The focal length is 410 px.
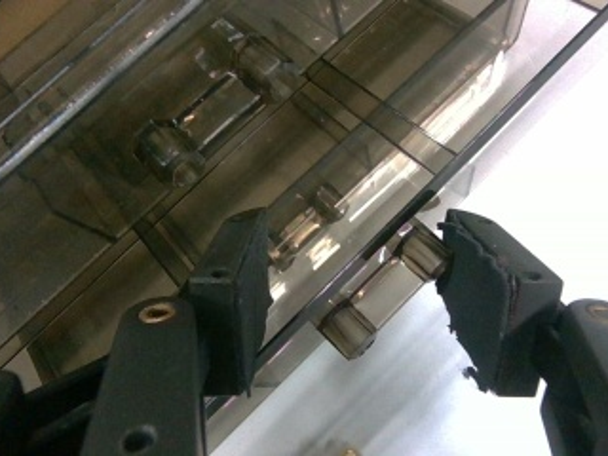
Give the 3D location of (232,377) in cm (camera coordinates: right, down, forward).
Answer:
(-1.3, 2.7, 7.4)

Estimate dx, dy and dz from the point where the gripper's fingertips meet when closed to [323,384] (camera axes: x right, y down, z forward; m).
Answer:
(-0.006, 0.047, 0.030)

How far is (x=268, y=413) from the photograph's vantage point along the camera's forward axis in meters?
0.14

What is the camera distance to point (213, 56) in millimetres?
79

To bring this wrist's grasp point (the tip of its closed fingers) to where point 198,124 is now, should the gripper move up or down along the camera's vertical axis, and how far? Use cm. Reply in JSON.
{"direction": "up", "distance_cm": 2.8}

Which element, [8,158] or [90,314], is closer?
[8,158]

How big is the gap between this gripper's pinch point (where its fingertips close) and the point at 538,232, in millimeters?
75

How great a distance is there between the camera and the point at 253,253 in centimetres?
8.4

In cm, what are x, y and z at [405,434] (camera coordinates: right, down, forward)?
(3.3, 6.7, 13.2)

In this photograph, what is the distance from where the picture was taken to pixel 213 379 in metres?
0.07

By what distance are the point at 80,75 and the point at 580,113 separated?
166 mm

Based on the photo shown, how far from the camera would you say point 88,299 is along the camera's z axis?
17.6cm

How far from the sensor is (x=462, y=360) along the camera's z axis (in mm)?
135

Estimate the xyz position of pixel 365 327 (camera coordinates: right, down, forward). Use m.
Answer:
(0.013, 0.022, 0.088)

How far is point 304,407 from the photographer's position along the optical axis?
14.2 cm

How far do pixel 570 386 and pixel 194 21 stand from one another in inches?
3.43

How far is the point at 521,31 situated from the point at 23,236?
18.6 centimetres

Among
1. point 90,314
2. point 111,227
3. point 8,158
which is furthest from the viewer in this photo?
point 90,314

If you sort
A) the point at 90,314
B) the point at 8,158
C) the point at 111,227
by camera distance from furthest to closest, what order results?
the point at 90,314
the point at 111,227
the point at 8,158

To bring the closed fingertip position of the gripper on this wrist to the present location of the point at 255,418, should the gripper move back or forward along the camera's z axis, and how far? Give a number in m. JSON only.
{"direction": "forward", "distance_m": 0.032}

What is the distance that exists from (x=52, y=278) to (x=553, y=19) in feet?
0.66

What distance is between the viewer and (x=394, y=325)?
144 millimetres

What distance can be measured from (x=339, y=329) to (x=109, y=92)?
2.49 inches

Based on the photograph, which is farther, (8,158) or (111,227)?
(111,227)

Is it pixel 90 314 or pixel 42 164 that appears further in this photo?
pixel 90 314

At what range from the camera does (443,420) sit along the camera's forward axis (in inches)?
5.14

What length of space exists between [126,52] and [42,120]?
1.8cm
